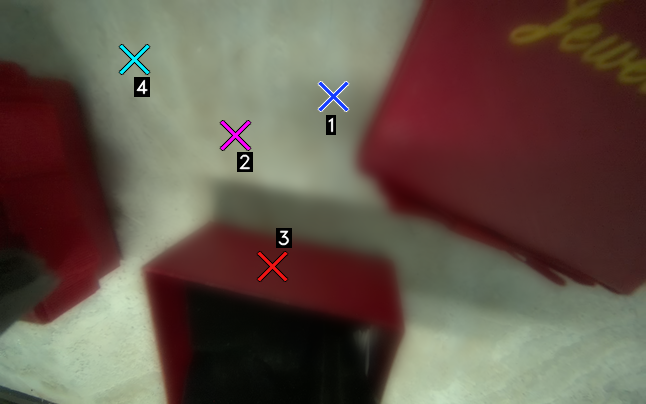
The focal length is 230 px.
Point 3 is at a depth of three inches.
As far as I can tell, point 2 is three inches from the camera.
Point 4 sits three inches from the camera.
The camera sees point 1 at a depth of three inches.
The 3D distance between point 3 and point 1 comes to two inches.
